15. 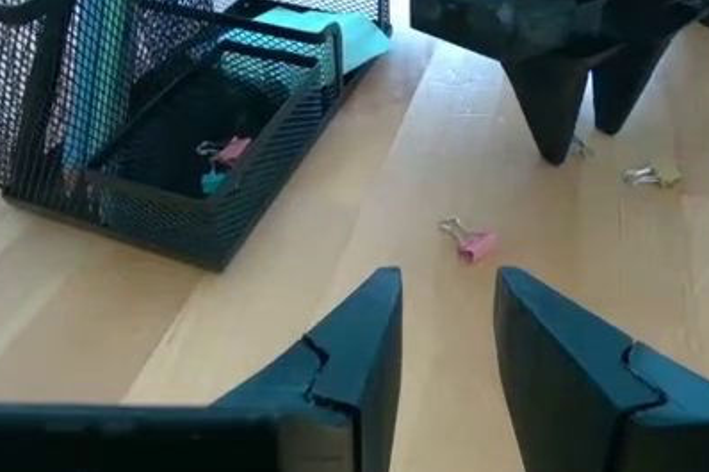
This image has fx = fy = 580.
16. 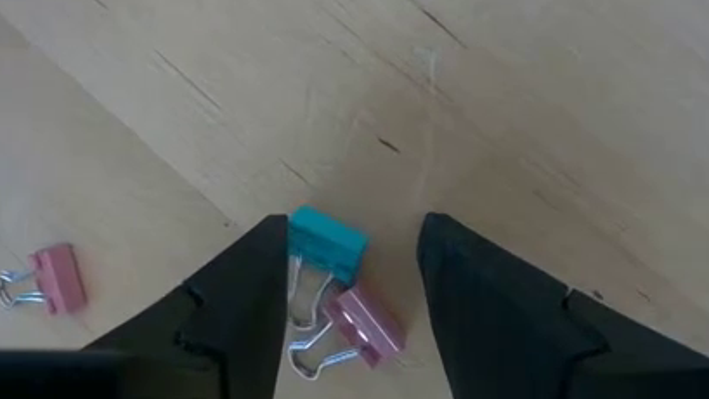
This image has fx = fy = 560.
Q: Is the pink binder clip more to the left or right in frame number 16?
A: left
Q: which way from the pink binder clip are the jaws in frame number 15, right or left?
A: left
